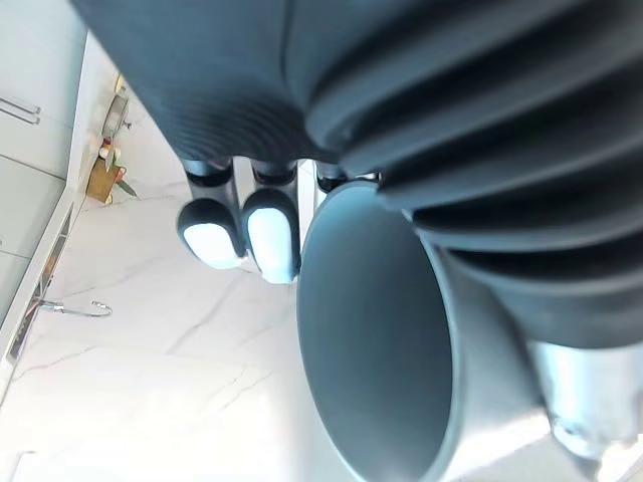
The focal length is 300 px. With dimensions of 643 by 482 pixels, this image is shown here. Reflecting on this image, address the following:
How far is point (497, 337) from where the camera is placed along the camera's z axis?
0.074 meters

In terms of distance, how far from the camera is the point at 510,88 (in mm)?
46

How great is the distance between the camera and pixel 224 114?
2.80 inches

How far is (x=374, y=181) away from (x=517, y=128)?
5.3cm

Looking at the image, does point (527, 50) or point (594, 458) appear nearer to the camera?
point (527, 50)

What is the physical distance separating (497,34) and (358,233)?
0.308 ft

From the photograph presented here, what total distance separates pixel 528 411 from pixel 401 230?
2.79 inches

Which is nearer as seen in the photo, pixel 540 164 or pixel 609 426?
pixel 540 164

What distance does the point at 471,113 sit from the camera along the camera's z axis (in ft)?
0.163

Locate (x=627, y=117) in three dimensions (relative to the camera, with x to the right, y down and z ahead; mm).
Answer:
(45, -20, 45)

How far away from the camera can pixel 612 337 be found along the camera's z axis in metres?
0.060

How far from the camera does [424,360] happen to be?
12.4 centimetres

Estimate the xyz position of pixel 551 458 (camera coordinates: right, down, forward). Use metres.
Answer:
(0.064, 0.060, 0.087)

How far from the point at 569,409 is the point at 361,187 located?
0.084 metres

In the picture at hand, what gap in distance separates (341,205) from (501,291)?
7.1 centimetres

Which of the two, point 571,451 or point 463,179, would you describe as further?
point 571,451

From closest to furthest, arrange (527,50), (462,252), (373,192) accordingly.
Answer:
(527,50) < (462,252) < (373,192)

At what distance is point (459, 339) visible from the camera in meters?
0.070

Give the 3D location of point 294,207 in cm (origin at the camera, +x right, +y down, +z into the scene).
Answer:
(-1.3, -1.7, 11.6)

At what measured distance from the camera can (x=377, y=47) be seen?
49 mm

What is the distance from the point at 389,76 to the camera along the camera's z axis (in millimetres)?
51

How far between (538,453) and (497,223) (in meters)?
0.072

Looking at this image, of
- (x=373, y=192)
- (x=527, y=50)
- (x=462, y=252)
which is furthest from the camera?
(x=373, y=192)
